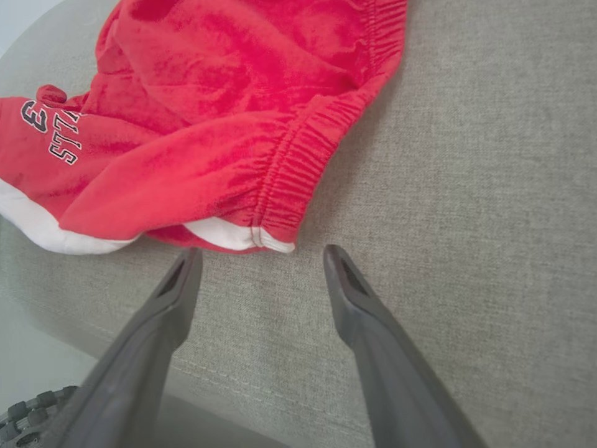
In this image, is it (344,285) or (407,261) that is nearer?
(344,285)

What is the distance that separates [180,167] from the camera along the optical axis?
157 millimetres

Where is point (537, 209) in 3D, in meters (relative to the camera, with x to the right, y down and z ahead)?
(0.094, -0.006, 0.127)

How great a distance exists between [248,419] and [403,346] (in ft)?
0.33

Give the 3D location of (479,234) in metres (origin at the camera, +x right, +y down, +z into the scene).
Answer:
(0.073, 0.005, 0.129)

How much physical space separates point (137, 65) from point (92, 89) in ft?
0.17

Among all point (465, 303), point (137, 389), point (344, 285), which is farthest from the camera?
point (465, 303)

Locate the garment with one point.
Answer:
(223, 112)

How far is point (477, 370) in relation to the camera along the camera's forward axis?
0.11 metres

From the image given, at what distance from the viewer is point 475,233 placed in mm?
130

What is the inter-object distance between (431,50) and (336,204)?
0.335ft

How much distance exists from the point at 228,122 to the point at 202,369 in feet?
0.40

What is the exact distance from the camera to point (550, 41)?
0.519 feet

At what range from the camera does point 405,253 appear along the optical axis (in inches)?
5.28

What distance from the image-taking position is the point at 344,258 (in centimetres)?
10.4

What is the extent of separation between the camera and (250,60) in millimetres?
190

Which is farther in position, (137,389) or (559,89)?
(559,89)

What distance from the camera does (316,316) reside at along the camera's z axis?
0.14 metres
